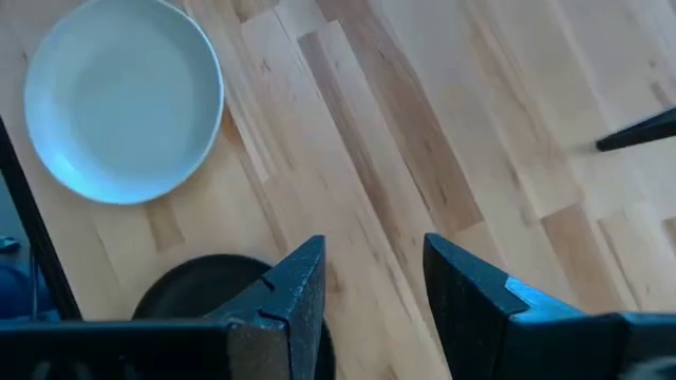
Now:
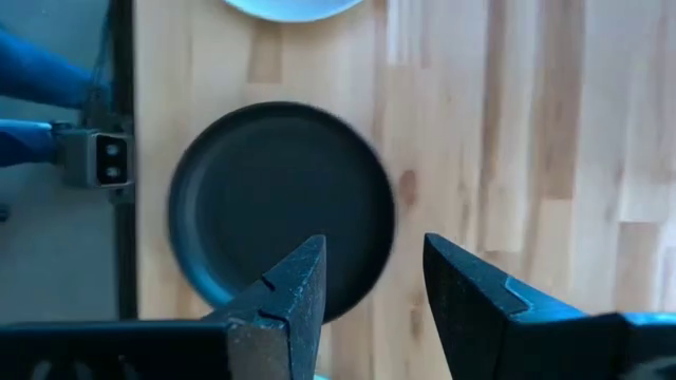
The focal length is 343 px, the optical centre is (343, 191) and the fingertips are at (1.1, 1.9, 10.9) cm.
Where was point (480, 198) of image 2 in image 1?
[397, 256]
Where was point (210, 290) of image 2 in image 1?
out of view
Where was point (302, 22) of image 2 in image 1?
[179, 183]
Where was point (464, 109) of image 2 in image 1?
[343, 187]
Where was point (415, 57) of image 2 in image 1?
[281, 163]
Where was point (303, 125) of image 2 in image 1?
[219, 271]
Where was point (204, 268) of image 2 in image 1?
out of view
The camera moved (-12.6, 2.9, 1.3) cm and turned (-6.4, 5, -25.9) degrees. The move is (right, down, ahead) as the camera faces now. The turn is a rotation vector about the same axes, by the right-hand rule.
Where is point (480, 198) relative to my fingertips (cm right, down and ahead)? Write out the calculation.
Same point in image 1: (397, 256)
Lens distortion: small
Without the rotation = (397, 256) rotated by (6.4, -5, 25.9) degrees = (342, 228)
Shift in x = 342 - 480 = -138 px
Pixels from centre = 342 - 343 = -1 px
Depth = (focal length · move right - pixels from centre · move ahead) / shift = (343 · (-12.6) - (-1) · 1.3) / (-138) = (-4321.8 - (-1.3)) / (-138) = -4320.5 / (-138) = 31.3 cm
Right of the camera = (x - centre x) · depth / focal length = (480 - 343) · 31.3 / 343 = 12.5 cm
Down from the camera = (y - centre y) · depth / focal length = (198 - 191) · 31.3 / 343 = 0.6 cm
Offset = (right, down, depth) - fingertips = (12.5, 0.6, 31.3) - (1.1, 1.9, 10.9) = (11.4, -1.3, 20.4) cm
Is that point where the fingertips would close? no
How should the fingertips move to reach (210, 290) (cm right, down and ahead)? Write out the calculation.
Same point in image 1: out of view, so can't triangulate
Estimated depth ≈ 29.5 cm
Right of the camera = (x - centre x) · depth / focal length = (210 - 343) · 29.5 / 343 = -11.4 cm
Down from the camera = (y - centre y) · depth / focal length = (290 - 191) · 29.5 / 343 = 8.5 cm
Offset = (right, down, depth) - fingertips = (-11.4, 8.5, 29.5) - (1.1, 1.9, 10.9) = (-12.5, 6.6, 18.6) cm
Is that point where the fingertips would close? no
